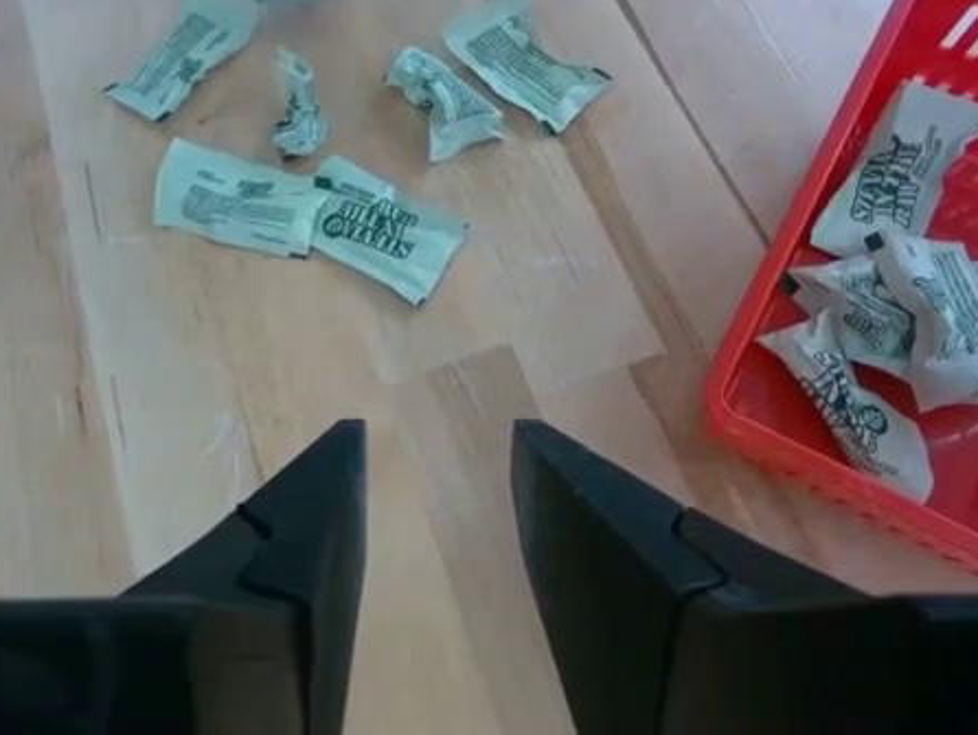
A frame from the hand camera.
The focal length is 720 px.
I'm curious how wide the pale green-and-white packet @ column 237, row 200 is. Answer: 30 millimeters
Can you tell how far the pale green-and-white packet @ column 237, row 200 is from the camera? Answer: 252 millimeters
